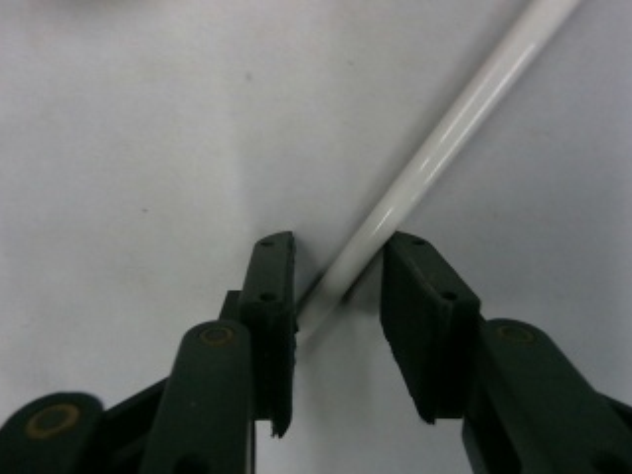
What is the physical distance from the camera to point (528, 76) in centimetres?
9.7

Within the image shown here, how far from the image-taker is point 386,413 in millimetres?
123

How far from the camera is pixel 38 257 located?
10.8 cm

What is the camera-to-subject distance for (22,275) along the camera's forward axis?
109mm

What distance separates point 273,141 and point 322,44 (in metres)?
0.02

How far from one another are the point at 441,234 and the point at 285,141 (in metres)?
0.04

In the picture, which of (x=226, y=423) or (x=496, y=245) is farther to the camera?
(x=496, y=245)

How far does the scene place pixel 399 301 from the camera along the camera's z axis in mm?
84

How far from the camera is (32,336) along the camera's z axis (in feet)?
0.38

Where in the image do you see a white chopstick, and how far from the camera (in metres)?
(437,157), 0.102 metres

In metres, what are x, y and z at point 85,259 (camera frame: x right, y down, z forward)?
(-0.059, 0.006, 0.108)

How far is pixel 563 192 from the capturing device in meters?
0.10

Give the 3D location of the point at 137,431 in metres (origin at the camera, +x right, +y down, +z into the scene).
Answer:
(-0.026, 0.029, 0.062)

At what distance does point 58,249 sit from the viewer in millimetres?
107

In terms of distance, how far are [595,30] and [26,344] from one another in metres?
0.16

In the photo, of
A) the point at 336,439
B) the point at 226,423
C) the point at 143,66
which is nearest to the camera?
the point at 226,423

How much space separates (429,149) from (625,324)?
73 mm
